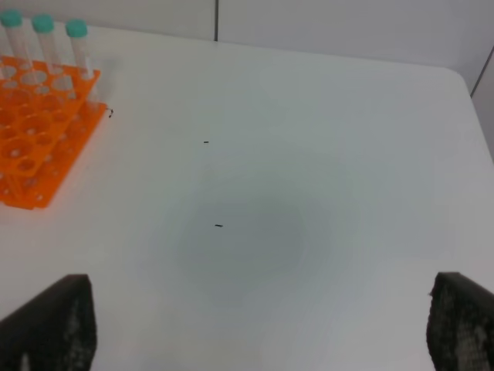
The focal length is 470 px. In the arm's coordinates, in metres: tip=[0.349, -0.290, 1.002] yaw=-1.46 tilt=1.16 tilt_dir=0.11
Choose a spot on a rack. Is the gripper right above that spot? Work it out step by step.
Rack: at (38, 148)
Going straight down, the gripper lands: below the picture
Gap right in the picture ≈ -0.192 m
Gap up in the picture ≈ 0.281 m
Picture right, in the arm's axes = (cos(yaw), sin(yaw)) = (cos(-1.46), sin(-1.46)) = (0.111, -0.994)
Picture up, in the arm's axes = (-sin(yaw), cos(yaw)) = (0.994, 0.111)
Move = gap right × picture right + gap up × picture up = -0.192 × (0.111, -0.994) + 0.281 × (0.994, 0.111) = (0.258, 0.222) m
New position = tip + move = (0.349, -0.290) + (0.258, 0.222) = (0.607, -0.068) m
Length of the move = √(0.258² + 0.222²) = 0.340 m
Lined up (within 0.02 m)? 0.340 ≥ 0.02, so no
